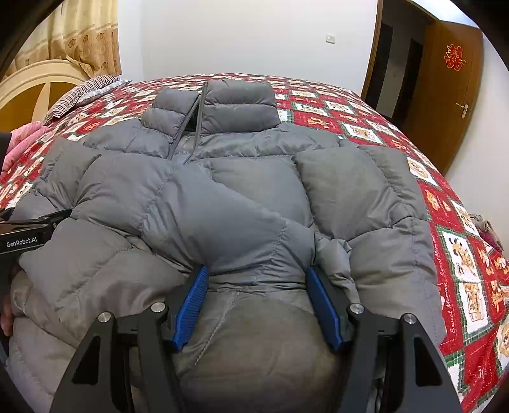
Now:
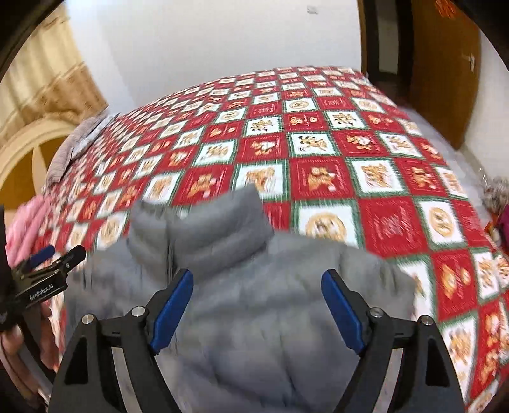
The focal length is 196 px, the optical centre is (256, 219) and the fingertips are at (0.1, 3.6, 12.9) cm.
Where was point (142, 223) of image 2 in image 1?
[171, 93]
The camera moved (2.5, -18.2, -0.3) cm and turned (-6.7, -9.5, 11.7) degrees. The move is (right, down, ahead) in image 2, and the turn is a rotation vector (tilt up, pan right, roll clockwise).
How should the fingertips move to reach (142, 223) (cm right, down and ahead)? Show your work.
In image 1: (171, 93)
Lens distortion: too large to triangulate
Estimated depth: about 21.9 cm
Right of the camera: about -14.4 cm
Down from the camera: about 0.5 cm
Offset = (right, down, depth) - fingertips = (-14.4, 0.5, 21.9) - (0.1, 3.6, 12.9) = (-14.5, -3.1, 9.0) cm
Would the fingertips close on that exact spot? no
